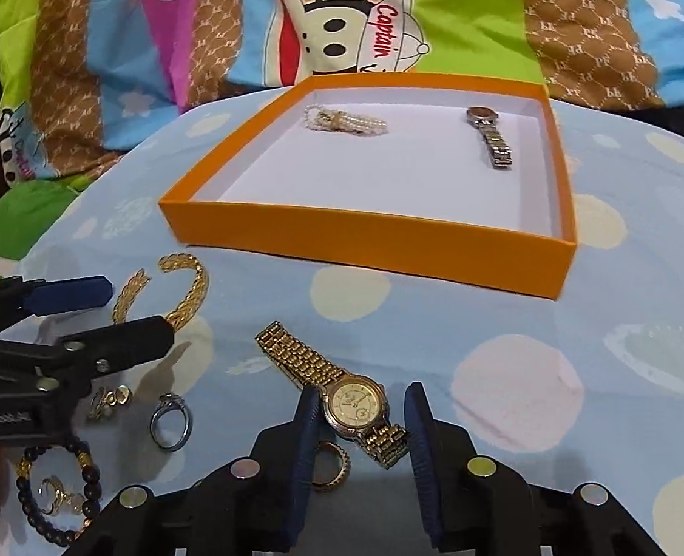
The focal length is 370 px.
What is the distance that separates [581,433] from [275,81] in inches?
19.90

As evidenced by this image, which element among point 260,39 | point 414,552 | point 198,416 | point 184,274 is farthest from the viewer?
point 260,39

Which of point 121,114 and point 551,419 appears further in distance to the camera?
point 121,114

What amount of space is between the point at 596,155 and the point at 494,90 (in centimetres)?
9.9

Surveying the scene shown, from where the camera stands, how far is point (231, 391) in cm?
14.1

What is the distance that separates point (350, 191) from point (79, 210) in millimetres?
286

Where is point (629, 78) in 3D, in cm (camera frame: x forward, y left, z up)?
(26.8, -29.6, 22.0)

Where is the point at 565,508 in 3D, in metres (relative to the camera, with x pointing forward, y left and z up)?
(0.058, -0.047, -0.048)

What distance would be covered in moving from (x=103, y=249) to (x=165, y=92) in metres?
0.444

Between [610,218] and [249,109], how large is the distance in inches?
13.87

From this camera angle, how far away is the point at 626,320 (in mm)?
125

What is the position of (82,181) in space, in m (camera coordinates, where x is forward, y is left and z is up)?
(0.513, 0.440, 0.170)

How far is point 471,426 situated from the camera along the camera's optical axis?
0.113m

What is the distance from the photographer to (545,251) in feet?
0.414

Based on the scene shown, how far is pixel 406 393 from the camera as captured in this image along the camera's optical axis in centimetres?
11.4

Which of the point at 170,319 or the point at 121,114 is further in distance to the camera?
the point at 121,114

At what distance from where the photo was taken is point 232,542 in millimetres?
51

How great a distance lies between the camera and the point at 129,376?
0.156m

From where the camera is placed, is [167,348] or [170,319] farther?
[170,319]

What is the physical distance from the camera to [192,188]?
215mm

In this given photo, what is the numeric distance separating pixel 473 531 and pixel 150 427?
0.433 ft

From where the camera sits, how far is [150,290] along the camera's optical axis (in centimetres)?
19.6

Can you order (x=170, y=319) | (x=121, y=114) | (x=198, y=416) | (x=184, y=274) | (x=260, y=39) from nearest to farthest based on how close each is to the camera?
(x=198, y=416) < (x=170, y=319) < (x=184, y=274) < (x=260, y=39) < (x=121, y=114)
